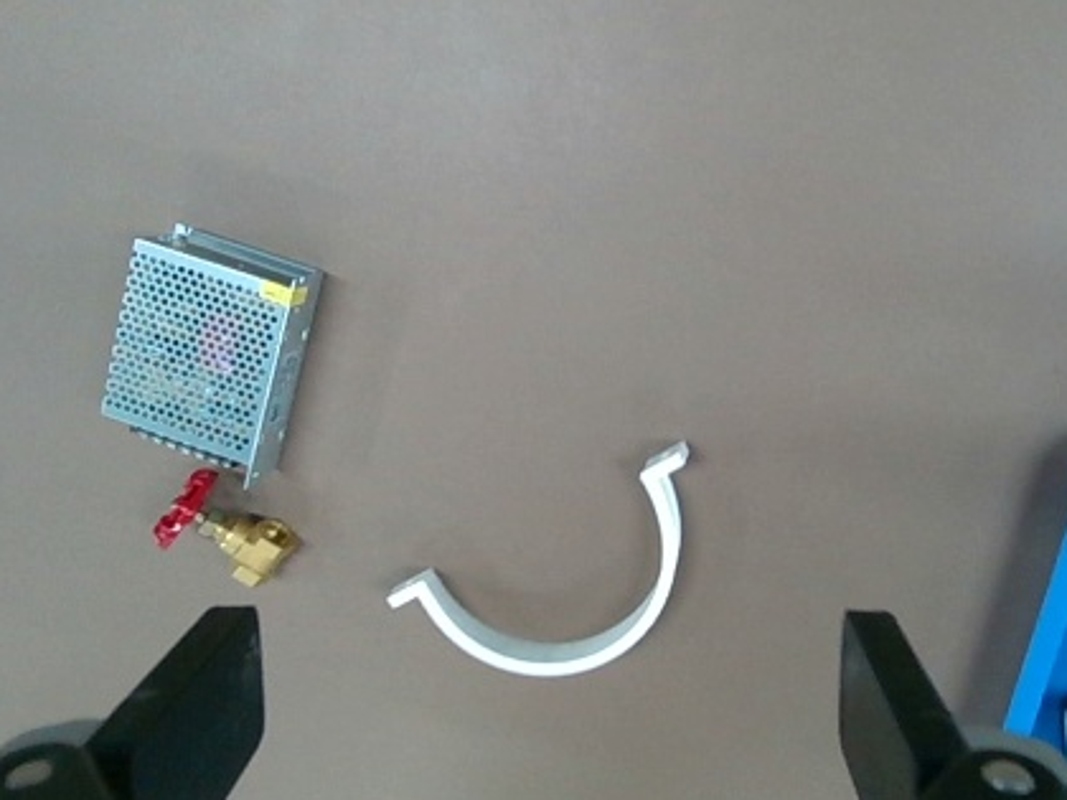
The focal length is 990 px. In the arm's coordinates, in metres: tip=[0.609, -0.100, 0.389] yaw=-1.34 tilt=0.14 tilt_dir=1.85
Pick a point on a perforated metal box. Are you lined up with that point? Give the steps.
Perforated metal box: at (217, 313)
Going straight down, the gripper lands at: (697, 335)
Gap right in the picture ≈ -0.269 m
Gap up in the picture ≈ 0.017 m
Picture right, in the arm's axes = (cos(yaw), sin(yaw)) = (cos(-1.34), sin(-1.34)) = (0.229, -0.973)
Picture up, in the arm's axes = (-sin(yaw), cos(yaw)) = (0.973, 0.229)
Move = gap right × picture right + gap up × picture up = -0.269 × (0.229, -0.973) + 0.017 × (0.973, 0.229) = (-0.045, 0.266) m
Target = tip + move = (0.609, -0.100) + (-0.045, 0.266) = (0.564, 0.166) m
Length of the move = √((-0.045)² + 0.266²) = 0.270 m
Lined up (within 0.02 m)? 0.270 ≥ 0.02, so no
